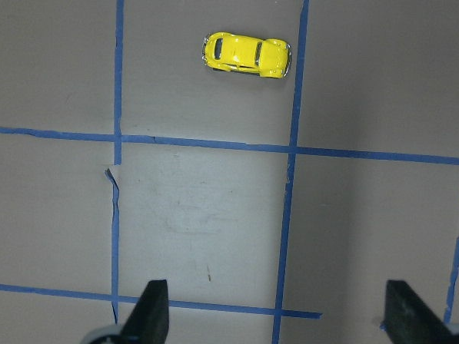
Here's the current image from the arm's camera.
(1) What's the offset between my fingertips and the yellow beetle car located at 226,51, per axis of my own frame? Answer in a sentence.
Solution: Shift 0.038 metres to the left, 0.162 metres up and 0.297 metres forward.
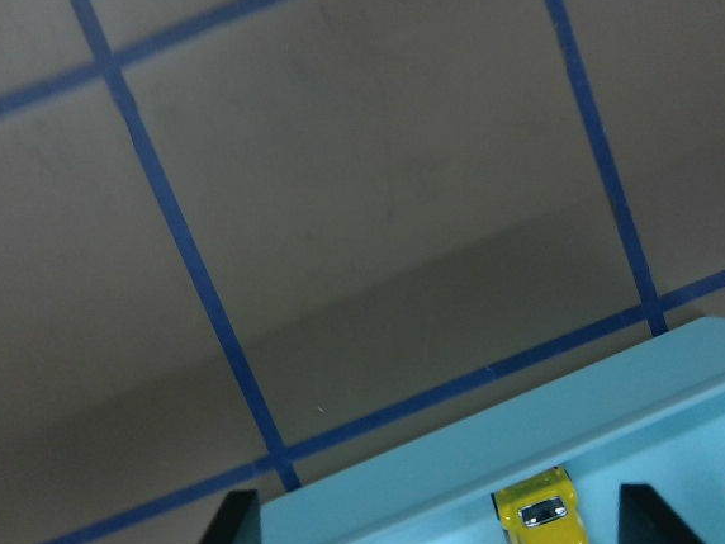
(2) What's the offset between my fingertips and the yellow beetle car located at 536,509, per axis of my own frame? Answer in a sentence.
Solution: Shift 0.069 metres to the right, 0.082 metres down and 0.163 metres forward.
